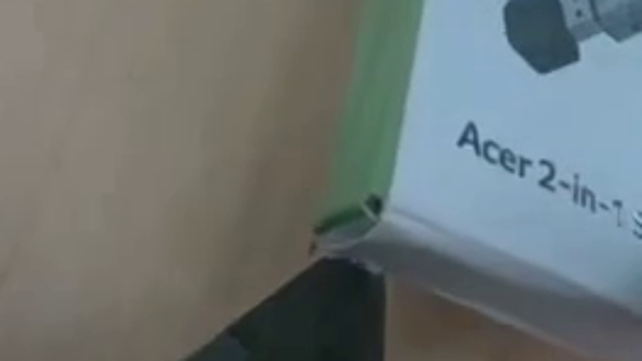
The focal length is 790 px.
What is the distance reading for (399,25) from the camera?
4.18 inches

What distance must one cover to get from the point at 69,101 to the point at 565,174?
0.214 ft

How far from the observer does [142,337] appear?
0.107 meters

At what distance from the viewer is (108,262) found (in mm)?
106

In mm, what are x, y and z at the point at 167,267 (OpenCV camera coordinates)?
(-19, 11, 109)

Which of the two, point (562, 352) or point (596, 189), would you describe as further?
point (562, 352)

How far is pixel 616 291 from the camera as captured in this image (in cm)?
10.4

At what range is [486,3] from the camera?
0.110 meters

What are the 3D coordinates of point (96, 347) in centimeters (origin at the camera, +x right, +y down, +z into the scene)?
(-2.7, 2.0, 10.4)

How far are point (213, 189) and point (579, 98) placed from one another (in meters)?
0.054

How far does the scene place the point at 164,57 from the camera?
0.114 meters

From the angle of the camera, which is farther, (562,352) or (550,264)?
(562,352)

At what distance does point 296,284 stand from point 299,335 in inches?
0.43

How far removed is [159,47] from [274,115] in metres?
0.018

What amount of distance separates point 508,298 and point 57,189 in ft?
0.191

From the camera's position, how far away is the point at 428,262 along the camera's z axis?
0.096 meters

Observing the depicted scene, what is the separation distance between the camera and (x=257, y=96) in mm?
119

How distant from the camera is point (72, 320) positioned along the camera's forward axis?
0.339 feet

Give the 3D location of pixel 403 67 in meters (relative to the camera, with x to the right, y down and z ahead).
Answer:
(0.011, -0.014, 0.101)
